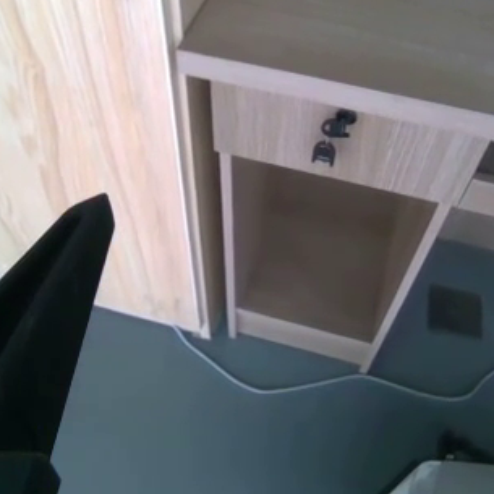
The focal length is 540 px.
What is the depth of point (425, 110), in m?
0.483
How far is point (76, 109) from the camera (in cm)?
59.0
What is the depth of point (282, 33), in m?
0.524
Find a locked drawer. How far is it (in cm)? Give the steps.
Location: (402, 157)
Opposite edges: (214, 117), (472, 172)
Apparent size = sqrt((472 - 214)^2 + (172 - 117)^2) = 264 px
True size ≈ 27.4 cm
Distance = focal length * true size / apparent size = 540 * 27.4 / 264 = 56.0 cm
